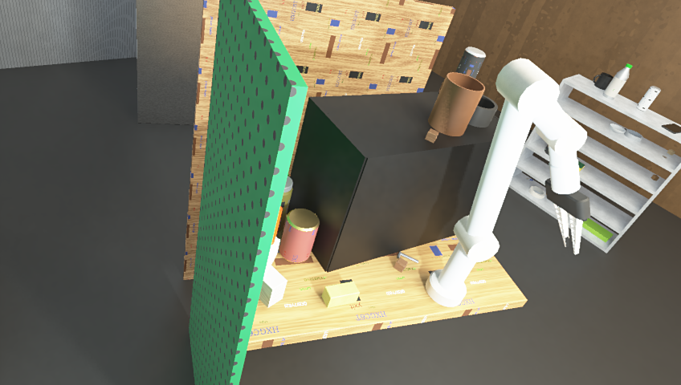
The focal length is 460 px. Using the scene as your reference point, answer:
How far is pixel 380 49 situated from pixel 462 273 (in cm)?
75.8

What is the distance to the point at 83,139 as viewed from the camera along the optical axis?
2.31m

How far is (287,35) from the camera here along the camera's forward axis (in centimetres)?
129.4

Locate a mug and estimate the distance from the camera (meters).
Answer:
(455,103), 0.986 meters

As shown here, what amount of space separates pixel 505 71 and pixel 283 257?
2.010 feet

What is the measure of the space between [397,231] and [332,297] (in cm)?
24.8

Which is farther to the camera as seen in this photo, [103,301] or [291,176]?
[103,301]

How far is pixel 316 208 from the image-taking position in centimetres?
105.0

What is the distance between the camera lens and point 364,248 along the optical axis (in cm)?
107.7

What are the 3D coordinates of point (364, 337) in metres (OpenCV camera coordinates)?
(0.094, 0.577, 1.816)

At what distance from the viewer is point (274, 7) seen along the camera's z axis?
1.23 meters

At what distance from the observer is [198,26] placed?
7.582ft

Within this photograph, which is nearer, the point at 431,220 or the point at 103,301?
the point at 431,220

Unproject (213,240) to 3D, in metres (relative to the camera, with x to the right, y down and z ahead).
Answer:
(-0.305, 0.114, 1.092)

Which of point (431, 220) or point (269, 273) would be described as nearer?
point (269, 273)

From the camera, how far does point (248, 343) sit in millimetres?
872

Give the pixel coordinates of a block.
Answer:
(340, 294)

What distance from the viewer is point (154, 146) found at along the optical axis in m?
2.42

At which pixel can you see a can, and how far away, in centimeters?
(299, 235), 100.0 centimeters

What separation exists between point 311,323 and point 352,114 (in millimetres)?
452
